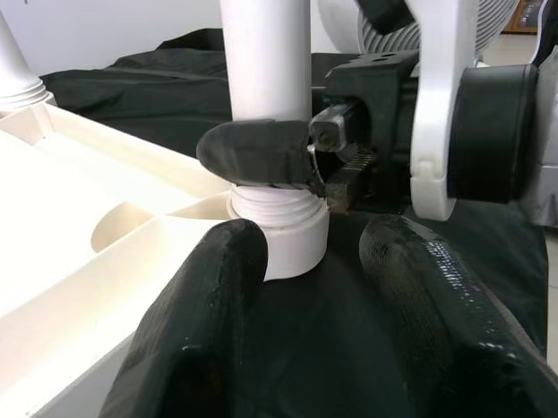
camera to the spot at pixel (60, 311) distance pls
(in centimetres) 15.7
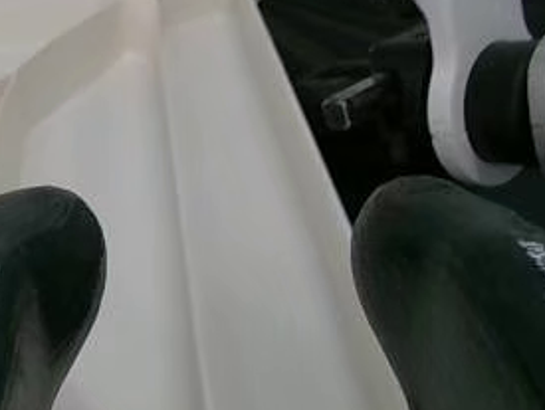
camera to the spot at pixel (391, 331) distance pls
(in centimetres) 9.5
